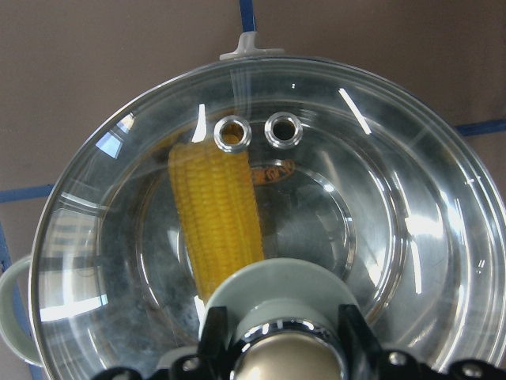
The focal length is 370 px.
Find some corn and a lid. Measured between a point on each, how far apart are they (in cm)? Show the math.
Corn: pixel (211, 184), depth ~ 21.8 cm
Lid: pixel (247, 161), depth ~ 23.0 cm
Gap across the image ~ 2.5 cm
Depth gap = 23.0 - 21.8 = 1.2 cm
Straight-line distance = sqrt(gap across the image**2 + depth gap**2) = sqrt(2.5**2 + 1.2**2) = 2.8 cm
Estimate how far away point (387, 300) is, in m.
0.261
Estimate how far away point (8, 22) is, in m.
0.286
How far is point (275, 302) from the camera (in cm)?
14.9
